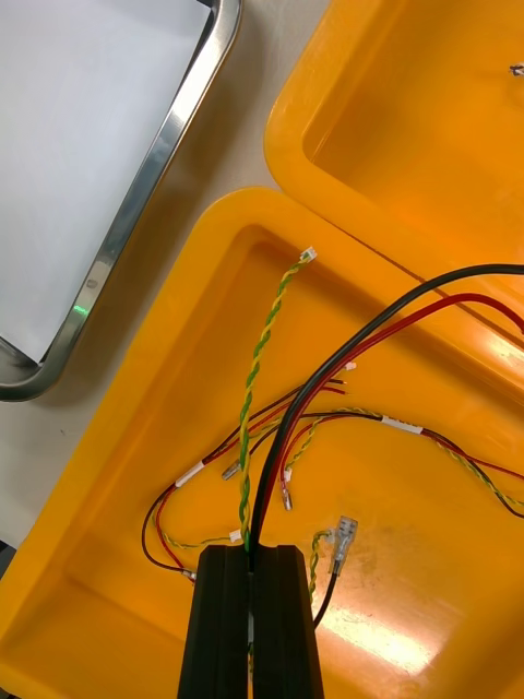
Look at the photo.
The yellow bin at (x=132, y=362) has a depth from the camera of 192 millimeters.
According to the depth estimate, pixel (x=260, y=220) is 174 millimeters from the camera.
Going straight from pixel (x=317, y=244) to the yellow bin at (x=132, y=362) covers 95 millimeters.
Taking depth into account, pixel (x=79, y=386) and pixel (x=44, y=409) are 30 millimeters apart.
